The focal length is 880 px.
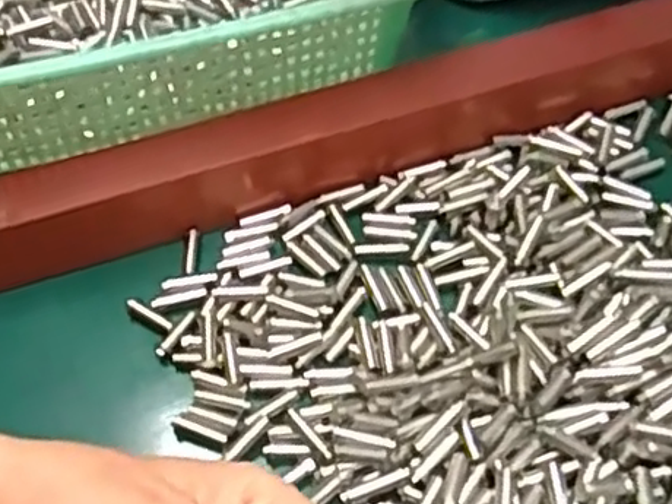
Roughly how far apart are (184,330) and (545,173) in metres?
0.16

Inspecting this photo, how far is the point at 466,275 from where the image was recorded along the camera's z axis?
343 millimetres

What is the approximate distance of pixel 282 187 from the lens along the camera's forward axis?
36.6cm

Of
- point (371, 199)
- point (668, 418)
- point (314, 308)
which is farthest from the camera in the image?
point (371, 199)

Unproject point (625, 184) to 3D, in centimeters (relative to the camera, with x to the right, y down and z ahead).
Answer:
(11.7, -2.8, 36.9)

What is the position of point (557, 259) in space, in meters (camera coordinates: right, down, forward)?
(0.083, 0.002, 0.341)

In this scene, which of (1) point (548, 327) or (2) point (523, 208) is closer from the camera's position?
(1) point (548, 327)

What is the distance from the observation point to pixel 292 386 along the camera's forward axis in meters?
0.32

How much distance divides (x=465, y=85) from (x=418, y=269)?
8.1 cm

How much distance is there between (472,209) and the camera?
1.174ft

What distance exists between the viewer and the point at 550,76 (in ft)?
1.24

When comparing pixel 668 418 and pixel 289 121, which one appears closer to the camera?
pixel 668 418

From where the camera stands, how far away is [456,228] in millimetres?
357

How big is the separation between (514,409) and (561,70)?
152 mm

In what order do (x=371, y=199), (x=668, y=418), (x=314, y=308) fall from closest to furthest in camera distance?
(x=668, y=418)
(x=314, y=308)
(x=371, y=199)

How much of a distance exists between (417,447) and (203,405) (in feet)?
0.25

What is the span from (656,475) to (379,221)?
0.445 ft

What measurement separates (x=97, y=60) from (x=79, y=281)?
3.65 inches

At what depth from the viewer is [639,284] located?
326mm

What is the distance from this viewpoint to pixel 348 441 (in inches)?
11.77

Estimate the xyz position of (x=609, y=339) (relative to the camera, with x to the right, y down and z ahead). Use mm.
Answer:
(94, 30, 315)

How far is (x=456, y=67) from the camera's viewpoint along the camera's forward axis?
0.36 metres
